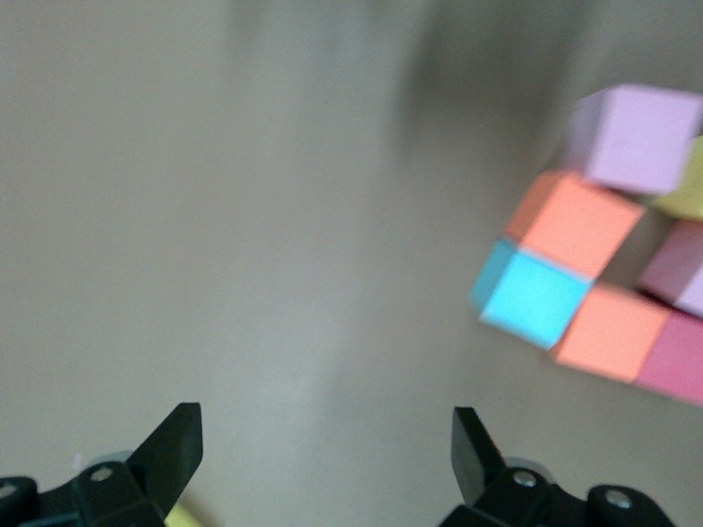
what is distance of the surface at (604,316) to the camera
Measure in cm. 31.8
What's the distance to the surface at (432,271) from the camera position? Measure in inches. 15.0
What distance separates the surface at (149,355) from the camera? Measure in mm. 432
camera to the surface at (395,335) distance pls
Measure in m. 0.399
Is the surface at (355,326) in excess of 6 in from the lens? Yes.
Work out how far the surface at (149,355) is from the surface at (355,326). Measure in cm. 21.4
